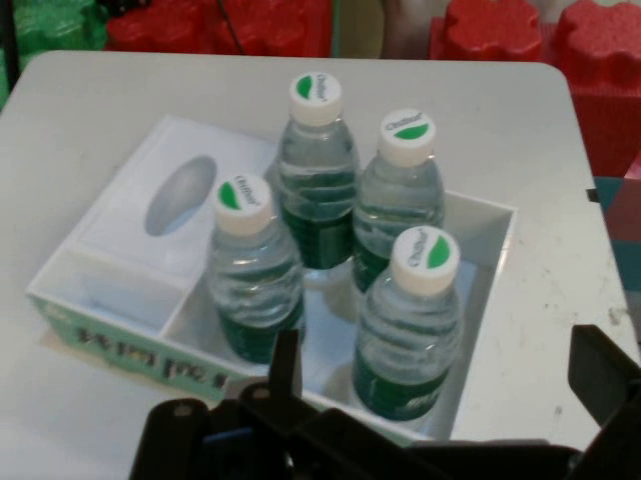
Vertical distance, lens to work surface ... 434 millimeters
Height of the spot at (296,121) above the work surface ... 173 millimeters
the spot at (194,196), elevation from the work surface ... 31 millimeters
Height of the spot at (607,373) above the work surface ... 291 millimeters
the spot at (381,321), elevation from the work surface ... 140 millimeters
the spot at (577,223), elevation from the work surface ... 0 millimeters
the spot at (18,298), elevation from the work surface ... 0 millimeters
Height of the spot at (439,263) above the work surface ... 191 millimeters
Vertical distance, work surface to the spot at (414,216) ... 136 millimeters
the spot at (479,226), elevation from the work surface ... 51 millimeters
